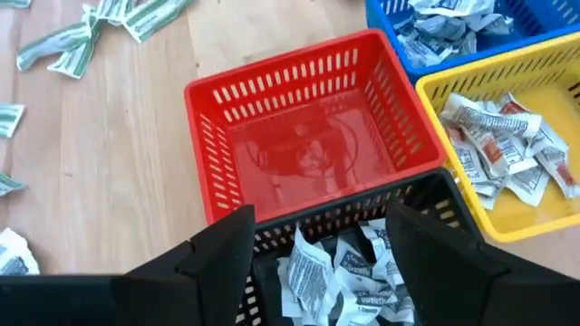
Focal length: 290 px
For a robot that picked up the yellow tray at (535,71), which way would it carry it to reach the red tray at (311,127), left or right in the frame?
left
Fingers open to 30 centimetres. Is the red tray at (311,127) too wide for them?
no
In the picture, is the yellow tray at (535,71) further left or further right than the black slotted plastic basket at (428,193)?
right
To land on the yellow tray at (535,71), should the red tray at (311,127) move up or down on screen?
up
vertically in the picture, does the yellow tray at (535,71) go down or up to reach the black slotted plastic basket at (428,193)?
down
